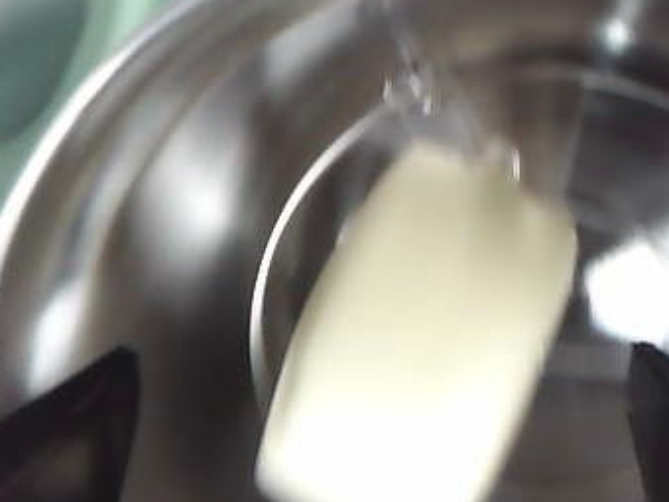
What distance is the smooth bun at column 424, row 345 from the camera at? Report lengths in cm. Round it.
about 12cm
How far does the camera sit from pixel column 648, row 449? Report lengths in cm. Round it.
about 11cm
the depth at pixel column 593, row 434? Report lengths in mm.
about 184mm
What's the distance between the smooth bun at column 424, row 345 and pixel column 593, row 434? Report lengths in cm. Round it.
about 8cm
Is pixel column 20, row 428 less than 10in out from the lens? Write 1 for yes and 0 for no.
1
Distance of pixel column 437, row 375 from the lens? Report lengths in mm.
about 121mm
